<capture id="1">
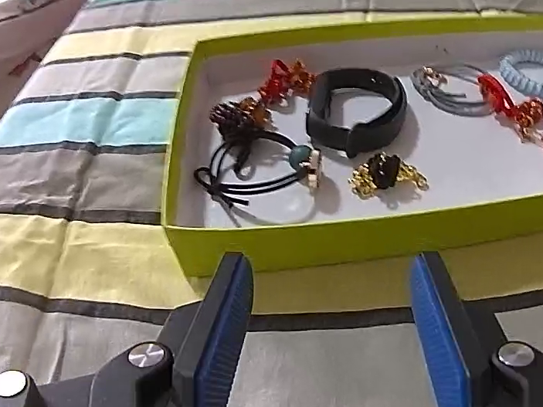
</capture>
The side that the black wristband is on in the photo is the right.
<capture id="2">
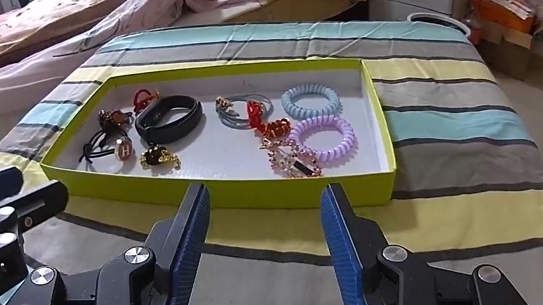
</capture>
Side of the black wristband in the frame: left.
